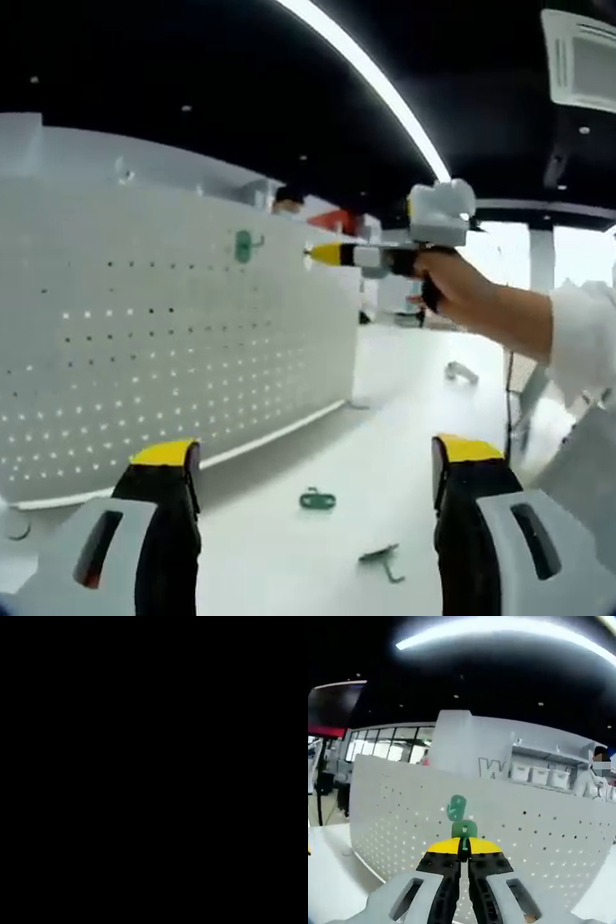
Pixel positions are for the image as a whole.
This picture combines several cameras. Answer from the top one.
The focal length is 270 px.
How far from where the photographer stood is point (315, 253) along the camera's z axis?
0.320 meters

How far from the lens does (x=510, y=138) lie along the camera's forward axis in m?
2.047

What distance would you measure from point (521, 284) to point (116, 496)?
5483 millimetres

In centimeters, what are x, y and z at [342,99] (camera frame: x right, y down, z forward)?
(32.8, -207.8, 212.1)

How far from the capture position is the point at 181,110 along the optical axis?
198.1 centimetres

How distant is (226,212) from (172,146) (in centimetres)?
299.4

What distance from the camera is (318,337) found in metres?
0.513

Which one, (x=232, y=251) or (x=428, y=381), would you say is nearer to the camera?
(x=232, y=251)

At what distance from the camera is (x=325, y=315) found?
52.1cm

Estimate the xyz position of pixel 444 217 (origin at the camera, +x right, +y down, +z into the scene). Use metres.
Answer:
(0.136, -0.091, 0.238)

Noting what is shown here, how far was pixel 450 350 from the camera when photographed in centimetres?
121.3

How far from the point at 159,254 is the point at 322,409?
0.433 meters

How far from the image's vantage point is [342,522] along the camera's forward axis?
9.48 inches

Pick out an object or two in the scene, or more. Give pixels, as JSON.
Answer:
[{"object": "worktop", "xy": [282, 552]}]

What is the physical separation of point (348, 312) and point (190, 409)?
38.0cm

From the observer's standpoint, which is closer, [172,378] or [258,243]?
[172,378]

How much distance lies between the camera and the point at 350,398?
62.6 centimetres

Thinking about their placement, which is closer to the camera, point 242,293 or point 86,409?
point 86,409
